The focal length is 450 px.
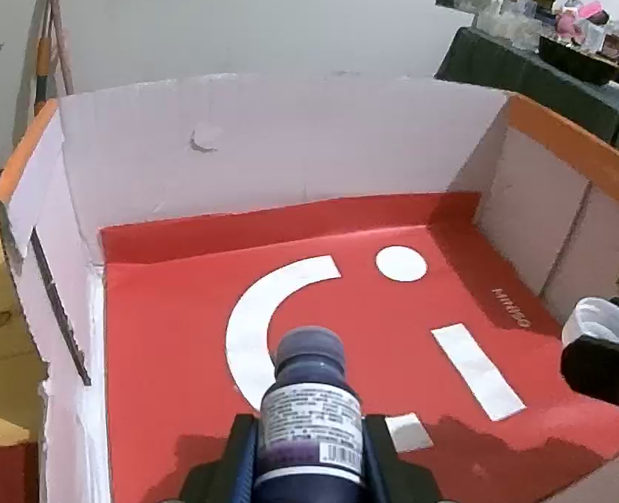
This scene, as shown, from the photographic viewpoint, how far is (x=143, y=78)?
1.126 metres

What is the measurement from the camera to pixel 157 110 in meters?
0.218

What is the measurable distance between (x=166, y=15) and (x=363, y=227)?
1.042 metres

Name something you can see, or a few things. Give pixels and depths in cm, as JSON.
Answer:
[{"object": "cardboard box", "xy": [132, 186], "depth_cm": 23.3}]

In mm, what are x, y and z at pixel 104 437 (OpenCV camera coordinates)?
(-89, 78, 168)

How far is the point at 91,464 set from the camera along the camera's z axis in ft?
0.503

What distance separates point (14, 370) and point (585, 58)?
3.952ft

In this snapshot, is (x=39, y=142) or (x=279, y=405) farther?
(x=39, y=142)

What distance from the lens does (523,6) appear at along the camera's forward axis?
1.128 metres

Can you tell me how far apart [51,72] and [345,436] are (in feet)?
3.977

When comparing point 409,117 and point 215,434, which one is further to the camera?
point 409,117

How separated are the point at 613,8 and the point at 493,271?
1628mm

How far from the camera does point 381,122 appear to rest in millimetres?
266

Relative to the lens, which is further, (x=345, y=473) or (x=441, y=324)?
(x=441, y=324)

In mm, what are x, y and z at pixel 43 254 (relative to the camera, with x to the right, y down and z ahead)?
(-100, -2, 150)

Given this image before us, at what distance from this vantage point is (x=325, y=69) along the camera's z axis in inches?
49.38

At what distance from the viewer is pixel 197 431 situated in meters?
0.177

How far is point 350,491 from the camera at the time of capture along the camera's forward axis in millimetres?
87
